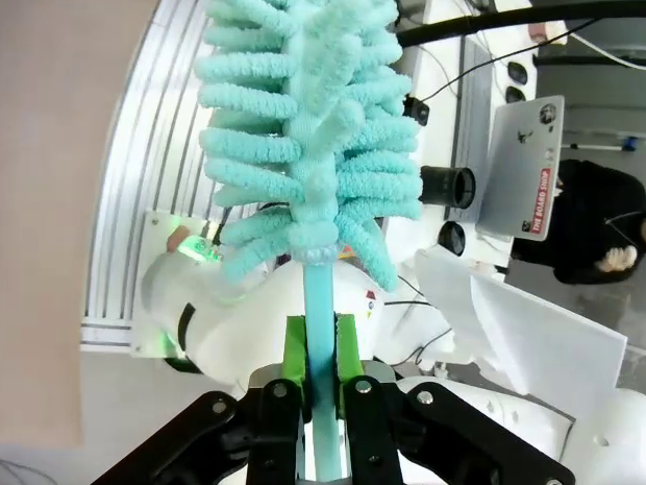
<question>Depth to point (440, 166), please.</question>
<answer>Approximately 78.4 cm</answer>
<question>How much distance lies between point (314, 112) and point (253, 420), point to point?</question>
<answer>Approximately 8.6 cm</answer>
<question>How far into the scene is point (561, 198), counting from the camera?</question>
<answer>Approximately 134.0 cm</answer>
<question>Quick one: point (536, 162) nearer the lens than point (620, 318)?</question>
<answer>Yes</answer>
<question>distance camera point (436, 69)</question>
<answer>Approximately 73.0 cm</answer>
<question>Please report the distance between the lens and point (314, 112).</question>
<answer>Approximately 9.4 cm</answer>
